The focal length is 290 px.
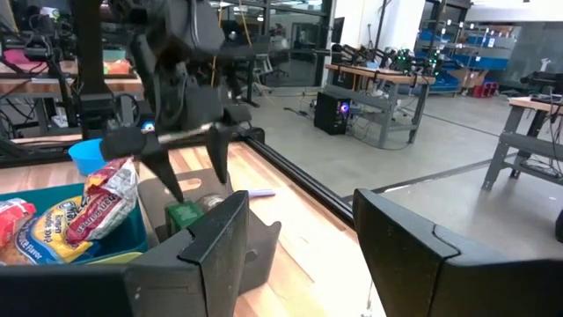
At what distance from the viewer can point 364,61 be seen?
3482 mm

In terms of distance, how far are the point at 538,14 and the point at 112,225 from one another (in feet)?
23.310

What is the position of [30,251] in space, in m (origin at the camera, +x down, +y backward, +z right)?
(0.104, -0.319, -0.280)

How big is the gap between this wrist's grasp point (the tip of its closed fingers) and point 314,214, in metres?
0.423

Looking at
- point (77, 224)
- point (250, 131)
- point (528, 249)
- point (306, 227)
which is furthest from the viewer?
point (528, 249)

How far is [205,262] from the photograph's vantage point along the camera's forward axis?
6.1 cm

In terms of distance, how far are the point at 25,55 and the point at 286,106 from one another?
12.184 feet

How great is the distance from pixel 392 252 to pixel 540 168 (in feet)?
10.735

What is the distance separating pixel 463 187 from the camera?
257.5 centimetres

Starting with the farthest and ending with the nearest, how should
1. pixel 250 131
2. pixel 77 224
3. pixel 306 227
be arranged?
pixel 250 131 → pixel 306 227 → pixel 77 224

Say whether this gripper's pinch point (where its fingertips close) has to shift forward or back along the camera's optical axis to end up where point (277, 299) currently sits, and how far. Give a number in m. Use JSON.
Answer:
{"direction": "forward", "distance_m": 0.237}

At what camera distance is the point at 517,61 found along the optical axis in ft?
17.439

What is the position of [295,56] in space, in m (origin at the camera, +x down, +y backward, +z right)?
(-1.915, -5.398, 0.288)

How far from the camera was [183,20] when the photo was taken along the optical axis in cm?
28.2

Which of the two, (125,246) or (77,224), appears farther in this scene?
(125,246)

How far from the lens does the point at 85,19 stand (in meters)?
0.520

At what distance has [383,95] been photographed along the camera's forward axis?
3355mm

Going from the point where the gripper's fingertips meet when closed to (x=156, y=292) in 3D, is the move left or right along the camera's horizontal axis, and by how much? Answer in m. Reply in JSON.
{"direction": "left", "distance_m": 0.029}

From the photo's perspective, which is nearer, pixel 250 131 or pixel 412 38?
pixel 250 131

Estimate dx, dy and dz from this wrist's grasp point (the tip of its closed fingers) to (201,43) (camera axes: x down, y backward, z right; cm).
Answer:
(-13.4, -17.8, -9.0)

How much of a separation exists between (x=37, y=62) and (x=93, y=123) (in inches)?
49.55

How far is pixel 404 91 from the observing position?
12.124 feet

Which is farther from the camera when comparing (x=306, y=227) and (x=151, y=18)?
(x=306, y=227)

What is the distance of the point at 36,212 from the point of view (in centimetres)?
39.6

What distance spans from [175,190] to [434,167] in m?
3.106

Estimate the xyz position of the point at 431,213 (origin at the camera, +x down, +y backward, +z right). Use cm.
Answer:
(41.4, -215.6, 114.5)

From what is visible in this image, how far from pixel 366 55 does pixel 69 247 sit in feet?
12.044
